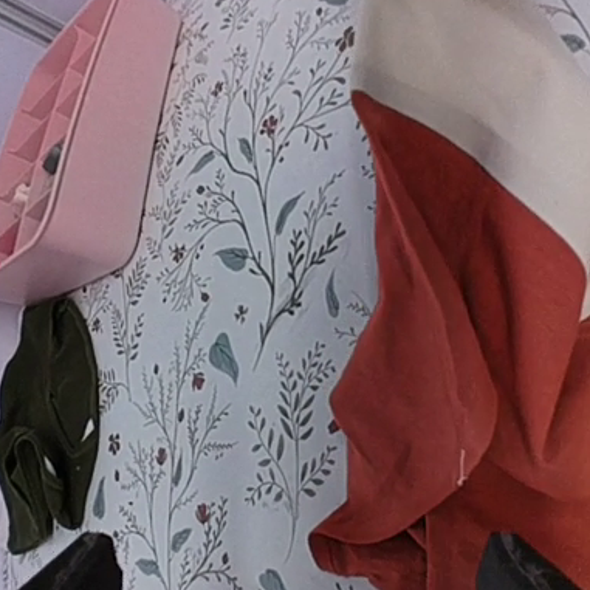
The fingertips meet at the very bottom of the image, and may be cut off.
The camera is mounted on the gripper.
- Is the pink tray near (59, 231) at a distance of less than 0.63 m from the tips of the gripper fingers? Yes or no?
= yes
